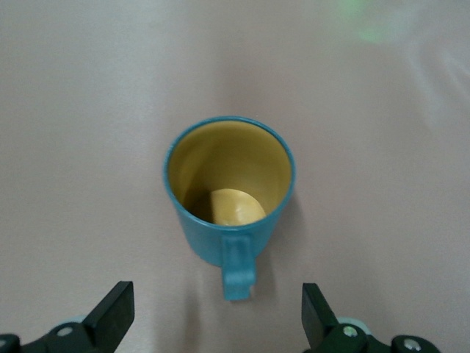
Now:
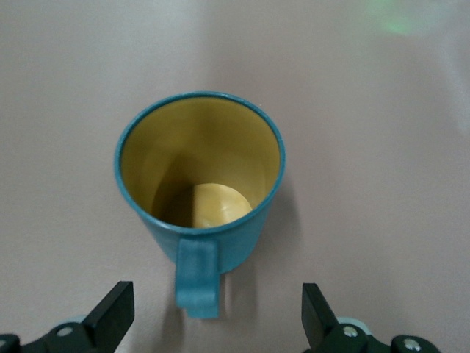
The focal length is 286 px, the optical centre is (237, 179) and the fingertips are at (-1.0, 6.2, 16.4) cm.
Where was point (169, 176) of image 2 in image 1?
[194, 183]
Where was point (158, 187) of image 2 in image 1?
[186, 192]
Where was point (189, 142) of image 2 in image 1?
[212, 156]
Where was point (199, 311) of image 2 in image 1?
[234, 292]
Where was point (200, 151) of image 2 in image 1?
[218, 163]
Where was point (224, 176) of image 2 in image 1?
[237, 182]
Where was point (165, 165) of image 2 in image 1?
[192, 174]
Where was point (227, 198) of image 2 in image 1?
[240, 201]
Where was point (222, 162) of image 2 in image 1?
[237, 172]
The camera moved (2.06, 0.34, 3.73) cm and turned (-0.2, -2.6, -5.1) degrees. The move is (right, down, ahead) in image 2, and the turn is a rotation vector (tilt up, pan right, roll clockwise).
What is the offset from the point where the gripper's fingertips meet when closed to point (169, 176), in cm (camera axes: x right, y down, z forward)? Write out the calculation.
Same point in image 1: (194, 183)
Lens distortion: small
Corrected for the turn = (194, 183) rotated by (0.2, 2.6, 5.1) degrees = (207, 179)
Disparity in x = 207 - 169 = 38 px
Pixels from centre = 207 - 237 = -30 px
Depth = (focal length * move right - pixels from centre * move ahead) / disparity = (286 * 2.06 - (-30) * 3.73) / 38 = (589.16 - (-111.9)) / 38 = 701.06 / 38 = 18.4 cm
Right of the camera = (x - centre x) * depth / focal length = (169 - 237) * 18.4 / 286 = -4.4 cm
Down from the camera = (y - centre y) * depth / focal length = (176 - 179) * 18.4 / 286 = -0.2 cm
From the fingertips = (right, down, depth) - fingertips = (-4.4, -0.2, 18.4) - (-1.0, 6.2, 16.4) = (-3.4, -6.4, 2.0) cm
If I closed now, would that point be between the fingertips? no
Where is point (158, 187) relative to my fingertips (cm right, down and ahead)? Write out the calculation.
Same point in image 1: (186, 192)
Lens distortion: small
Corrected for the turn = (186, 192) rotated by (0.2, 2.6, 5.1) degrees = (198, 187)
Disparity in x = 198 - 158 = 40 px
Pixels from centre = 198 - 237 = -39 px
Depth = (focal length * move right - pixels from centre * move ahead) / disparity = (286 * 2.06 - (-39) * 3.73) / 40 = (589.16 - (-145.47)) / 40 = 734.63 / 40 = 18.4 cm
Right of the camera = (x - centre x) * depth / focal length = (158 - 237) * 18.4 / 286 = -5.1 cm
Down from the camera = (y - centre y) * depth / focal length = (187 - 179) * 18.4 / 286 = 0.5 cm
From the fingertips = (right, down, depth) - fingertips = (-5.1, 0.5, 18.4) - (-1.0, 6.2, 16.4) = (-4.1, -5.7, 2.0) cm
If I closed now, would that point be between the fingertips? no
